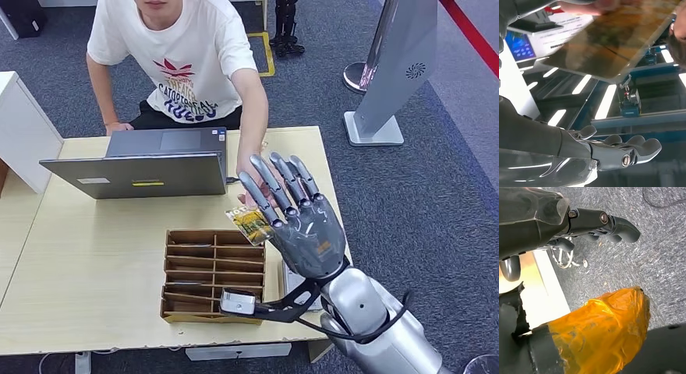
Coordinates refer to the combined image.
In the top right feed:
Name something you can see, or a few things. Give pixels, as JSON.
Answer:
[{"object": "card", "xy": [613, 43]}]

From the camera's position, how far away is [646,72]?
14.259 feet

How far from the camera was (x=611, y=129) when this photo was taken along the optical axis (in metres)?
2.754

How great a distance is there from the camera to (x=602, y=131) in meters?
2.825

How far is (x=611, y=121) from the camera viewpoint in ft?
8.797
